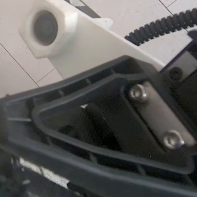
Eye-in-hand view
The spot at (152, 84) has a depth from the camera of 13.5 cm.
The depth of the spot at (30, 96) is 10.2 cm.
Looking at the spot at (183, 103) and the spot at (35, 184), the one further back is the spot at (183, 103).
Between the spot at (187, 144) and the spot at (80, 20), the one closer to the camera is the spot at (187, 144).
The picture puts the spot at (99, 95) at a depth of 12.9 cm.
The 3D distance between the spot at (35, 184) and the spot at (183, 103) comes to 7.2 cm.
